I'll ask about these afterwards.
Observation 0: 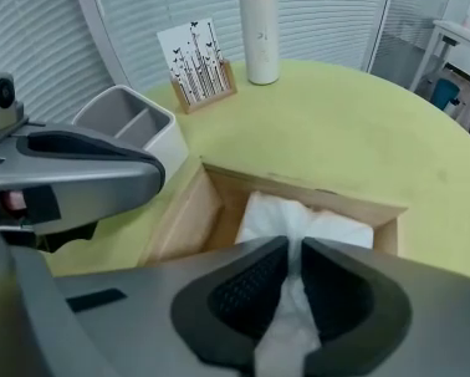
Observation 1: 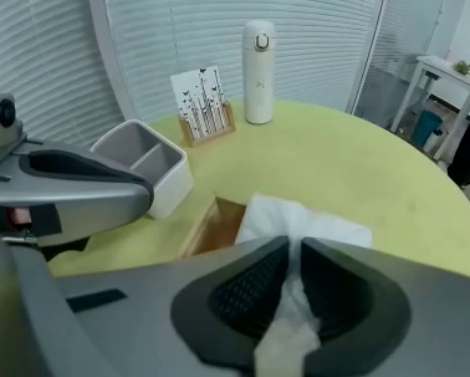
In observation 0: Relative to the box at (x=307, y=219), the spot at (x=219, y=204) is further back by six centimetres.
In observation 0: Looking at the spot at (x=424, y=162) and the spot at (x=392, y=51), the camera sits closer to the spot at (x=424, y=162).
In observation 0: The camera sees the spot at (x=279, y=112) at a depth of twenty-seven centimetres.
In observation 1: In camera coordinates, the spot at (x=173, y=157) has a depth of twenty-nine centimetres.
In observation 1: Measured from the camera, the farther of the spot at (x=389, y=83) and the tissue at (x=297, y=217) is the spot at (x=389, y=83).
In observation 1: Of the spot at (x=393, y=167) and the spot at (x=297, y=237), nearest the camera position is the spot at (x=297, y=237).
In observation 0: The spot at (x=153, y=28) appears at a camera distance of thirty-five centimetres.
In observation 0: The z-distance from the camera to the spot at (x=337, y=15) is forty-three centimetres.
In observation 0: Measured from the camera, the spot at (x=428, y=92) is ninety-six centimetres away.
